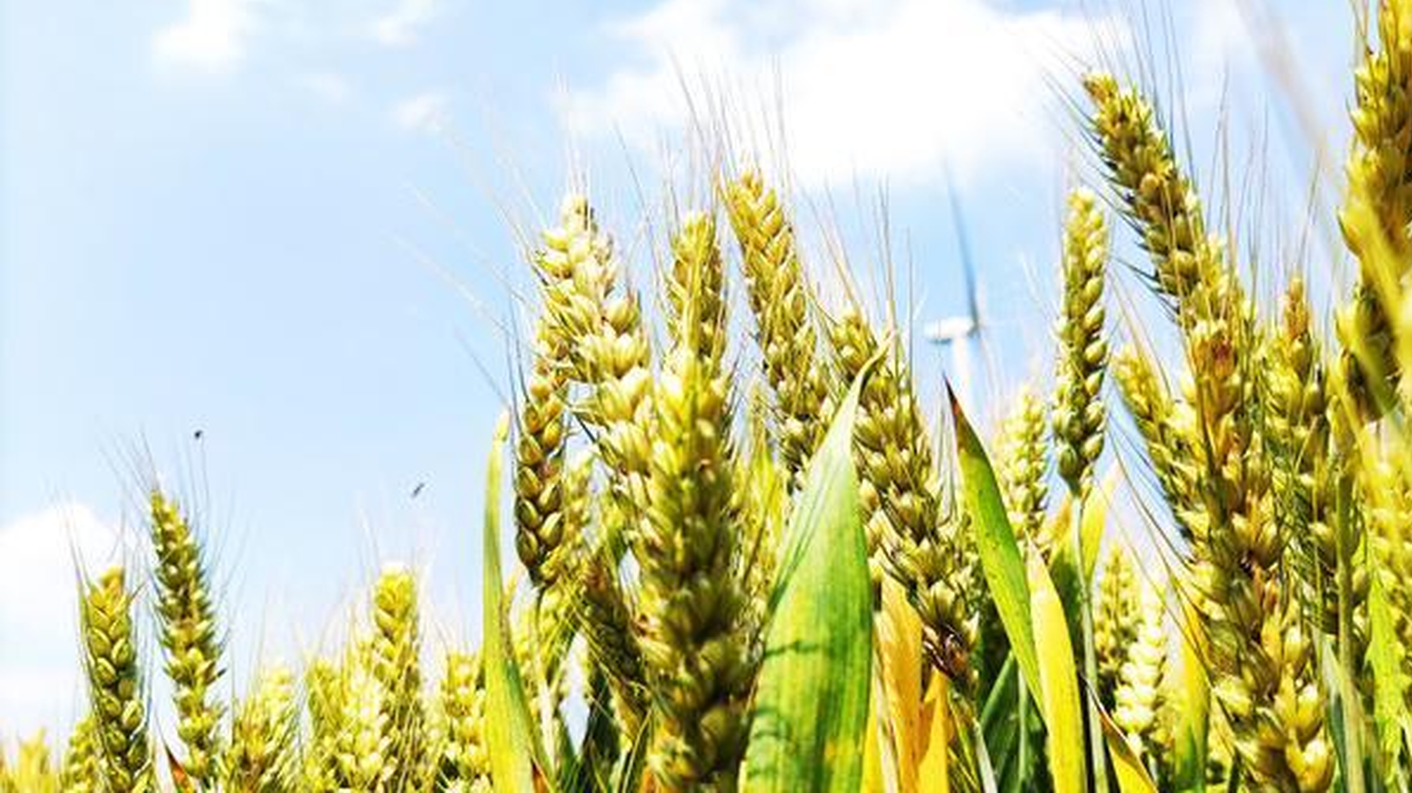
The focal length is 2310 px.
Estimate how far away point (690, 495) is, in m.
0.355
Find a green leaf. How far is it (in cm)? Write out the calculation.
Position in the image: (998, 547)
Opposite edges: (953, 391), (1045, 718)
Size in the image = sqrt((1045 - 953)**2 + (718 - 391)**2) = 340 px
Physical size ~ 6.8 cm
Distance = focal length * physical size / size in the image = 2310 * 6.8 / 340 = 46.2 cm
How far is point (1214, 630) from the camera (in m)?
0.389
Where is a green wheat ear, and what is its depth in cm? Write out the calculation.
Position in the image: (692, 543)
Opposite edges: (688, 221), (697, 784)
Size in the image = sqrt((697 - 688)**2 + (784 - 221)**2) = 563 px
Physical size ~ 8.7 cm
Distance = focal length * physical size / size in the image = 2310 * 8.7 / 563 = 35.7 cm
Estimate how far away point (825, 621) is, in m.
0.379
